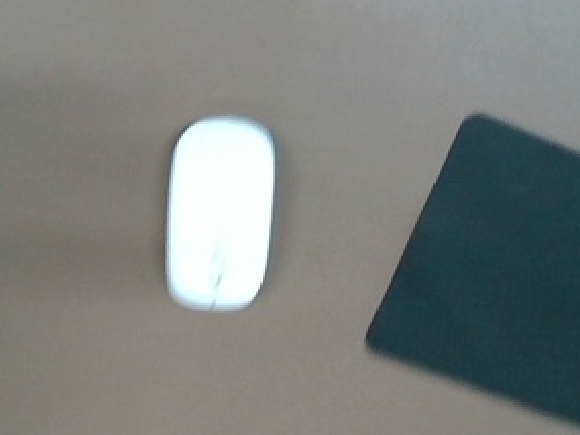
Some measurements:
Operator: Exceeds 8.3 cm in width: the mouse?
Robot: no
